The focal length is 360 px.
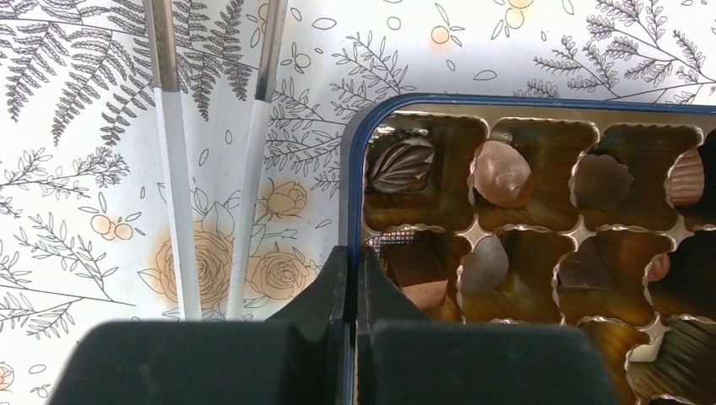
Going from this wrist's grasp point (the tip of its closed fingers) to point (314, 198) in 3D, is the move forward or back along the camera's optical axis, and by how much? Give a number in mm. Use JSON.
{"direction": "forward", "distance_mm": 27}

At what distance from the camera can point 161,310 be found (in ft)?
0.589

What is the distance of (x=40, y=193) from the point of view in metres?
0.162

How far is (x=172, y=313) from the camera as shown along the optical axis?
0.592 feet

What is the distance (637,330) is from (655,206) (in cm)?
5.3

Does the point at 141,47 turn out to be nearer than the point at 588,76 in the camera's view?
Yes

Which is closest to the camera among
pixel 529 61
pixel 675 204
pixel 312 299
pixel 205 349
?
pixel 205 349

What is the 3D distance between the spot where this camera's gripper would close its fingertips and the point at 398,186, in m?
0.033

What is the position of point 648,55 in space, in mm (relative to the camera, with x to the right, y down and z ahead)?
(145, -76, 180)

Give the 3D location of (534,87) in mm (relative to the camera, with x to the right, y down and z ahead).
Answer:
(86, -59, 177)

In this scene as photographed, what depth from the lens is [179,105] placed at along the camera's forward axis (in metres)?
0.161

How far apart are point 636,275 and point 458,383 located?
0.558 feet

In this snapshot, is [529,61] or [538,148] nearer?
[538,148]

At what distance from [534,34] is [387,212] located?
0.114 metres

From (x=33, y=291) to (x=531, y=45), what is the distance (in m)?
0.265

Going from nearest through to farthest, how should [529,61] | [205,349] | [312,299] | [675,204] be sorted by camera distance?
[205,349], [312,299], [675,204], [529,61]

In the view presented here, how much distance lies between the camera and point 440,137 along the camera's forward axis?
0.148m

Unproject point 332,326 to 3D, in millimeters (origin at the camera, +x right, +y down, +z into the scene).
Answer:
(-5, 24, 71)

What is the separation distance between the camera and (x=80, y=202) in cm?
16.5

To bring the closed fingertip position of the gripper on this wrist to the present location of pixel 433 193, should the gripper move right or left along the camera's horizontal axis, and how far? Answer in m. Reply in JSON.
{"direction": "right", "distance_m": 0.034}

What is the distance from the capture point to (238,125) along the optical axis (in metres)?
0.166

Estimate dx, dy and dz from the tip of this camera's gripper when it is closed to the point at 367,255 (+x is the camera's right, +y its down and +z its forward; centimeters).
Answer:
(0.5, -0.2, -2.1)

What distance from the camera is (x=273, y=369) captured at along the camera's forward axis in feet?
0.105

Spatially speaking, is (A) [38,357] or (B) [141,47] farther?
(A) [38,357]

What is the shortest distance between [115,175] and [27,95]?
0.046 meters

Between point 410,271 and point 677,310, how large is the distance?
11.6 centimetres

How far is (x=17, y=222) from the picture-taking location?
16.4 centimetres
